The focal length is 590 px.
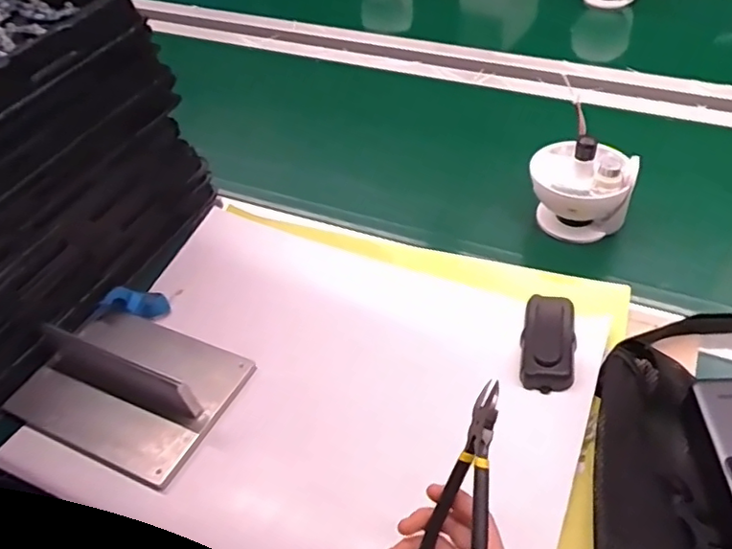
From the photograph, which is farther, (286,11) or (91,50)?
(286,11)

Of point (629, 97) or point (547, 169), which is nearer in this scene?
point (547, 169)

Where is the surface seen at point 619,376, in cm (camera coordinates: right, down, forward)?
(22.9, 9.2, 50.6)

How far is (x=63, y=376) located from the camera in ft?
2.047

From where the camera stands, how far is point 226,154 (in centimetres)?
78.5

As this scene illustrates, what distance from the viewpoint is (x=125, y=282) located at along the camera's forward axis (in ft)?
2.314

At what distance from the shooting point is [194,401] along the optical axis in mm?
554

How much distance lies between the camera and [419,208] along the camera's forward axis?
2.938ft

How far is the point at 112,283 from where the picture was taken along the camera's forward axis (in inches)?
27.26

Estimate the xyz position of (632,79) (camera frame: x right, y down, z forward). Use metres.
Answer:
(0.454, -0.333, 0.956)

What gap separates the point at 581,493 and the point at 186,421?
358 mm

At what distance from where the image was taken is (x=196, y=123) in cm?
73.3

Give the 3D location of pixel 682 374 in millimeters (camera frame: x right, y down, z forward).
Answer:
(285, 90, 499)

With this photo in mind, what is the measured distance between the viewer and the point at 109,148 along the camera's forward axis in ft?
2.067

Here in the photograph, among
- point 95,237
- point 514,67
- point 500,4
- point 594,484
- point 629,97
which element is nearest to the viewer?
point 594,484

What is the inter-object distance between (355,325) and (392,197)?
0.327 m

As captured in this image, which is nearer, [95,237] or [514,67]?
[95,237]

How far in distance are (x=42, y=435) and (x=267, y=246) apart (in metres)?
0.290

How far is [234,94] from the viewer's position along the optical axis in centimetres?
77.1

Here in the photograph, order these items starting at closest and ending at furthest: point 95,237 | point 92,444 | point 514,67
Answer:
1. point 92,444
2. point 95,237
3. point 514,67

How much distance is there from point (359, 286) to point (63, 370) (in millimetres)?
314

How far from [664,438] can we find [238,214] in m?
0.553

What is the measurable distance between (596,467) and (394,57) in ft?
2.727
